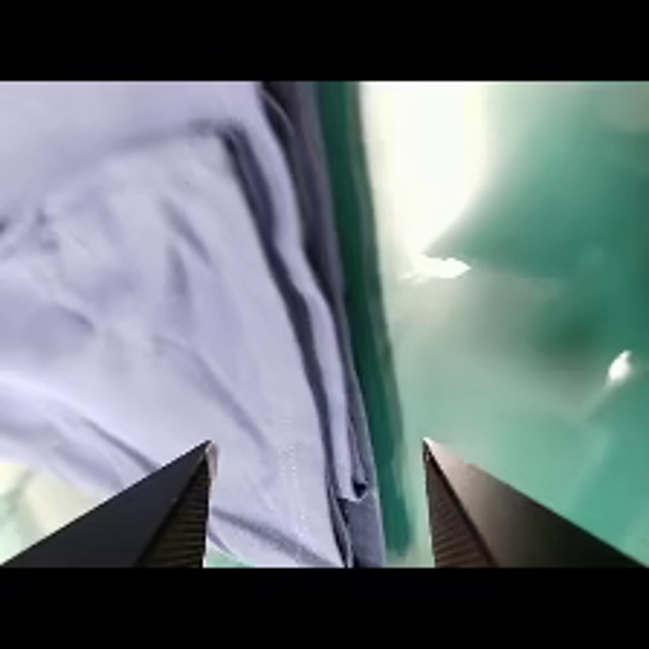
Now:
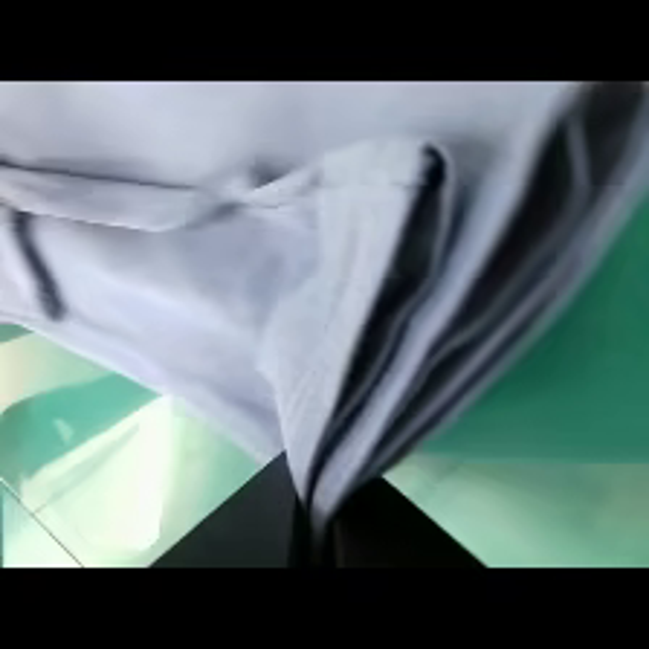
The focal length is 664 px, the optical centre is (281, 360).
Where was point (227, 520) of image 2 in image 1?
on the gripper
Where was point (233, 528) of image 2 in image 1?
on the gripper
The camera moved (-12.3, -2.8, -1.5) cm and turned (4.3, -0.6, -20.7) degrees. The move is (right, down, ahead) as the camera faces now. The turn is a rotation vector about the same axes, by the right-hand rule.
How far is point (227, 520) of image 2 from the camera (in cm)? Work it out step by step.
In image 1: it moves with the camera, so can't triangulate
Estimated depth ~ 11.9 cm
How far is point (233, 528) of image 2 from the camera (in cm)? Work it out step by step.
In image 1: it moves with the camera, so can't triangulate
Estimated depth ~ 11.6 cm
